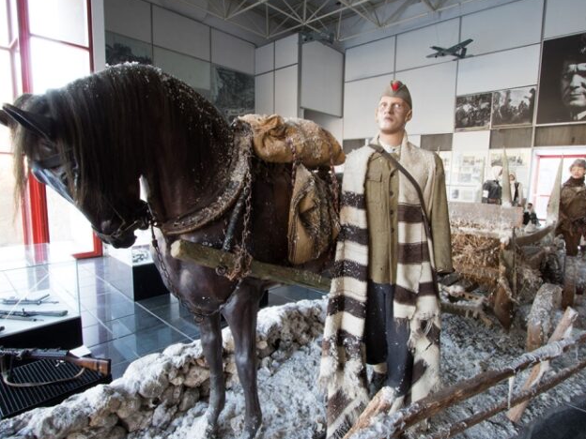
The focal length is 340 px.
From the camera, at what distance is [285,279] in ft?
5.77

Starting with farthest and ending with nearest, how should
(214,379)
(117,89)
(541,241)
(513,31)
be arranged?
(513,31), (541,241), (214,379), (117,89)

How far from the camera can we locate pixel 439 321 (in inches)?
72.9

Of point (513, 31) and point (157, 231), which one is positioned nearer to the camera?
point (157, 231)

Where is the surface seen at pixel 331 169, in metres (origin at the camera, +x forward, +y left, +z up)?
(1.99, -0.24, 0.30)

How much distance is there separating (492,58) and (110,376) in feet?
47.5

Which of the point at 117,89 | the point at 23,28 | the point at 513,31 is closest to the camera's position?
the point at 117,89

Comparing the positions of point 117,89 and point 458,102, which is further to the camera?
point 458,102

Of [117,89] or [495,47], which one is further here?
[495,47]

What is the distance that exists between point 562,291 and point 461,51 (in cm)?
1125

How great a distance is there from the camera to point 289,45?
47.7 feet

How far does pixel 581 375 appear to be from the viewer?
9.19 ft

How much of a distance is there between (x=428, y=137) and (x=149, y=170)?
14.1 meters

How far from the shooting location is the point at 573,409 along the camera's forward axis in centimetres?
242

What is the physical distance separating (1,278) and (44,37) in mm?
5164

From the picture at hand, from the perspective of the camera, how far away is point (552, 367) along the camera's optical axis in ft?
9.67

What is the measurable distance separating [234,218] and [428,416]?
3.86 ft

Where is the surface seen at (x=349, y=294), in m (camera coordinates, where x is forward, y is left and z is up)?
(1.91, -0.33, -0.42)

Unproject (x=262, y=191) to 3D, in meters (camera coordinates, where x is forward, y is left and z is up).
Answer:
(1.71, 0.15, 0.14)

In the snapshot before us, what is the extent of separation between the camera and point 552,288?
9.67 feet

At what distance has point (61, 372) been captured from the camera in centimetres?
256

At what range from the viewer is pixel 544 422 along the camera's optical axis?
2.31 meters

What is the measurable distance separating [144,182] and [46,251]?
3842 mm
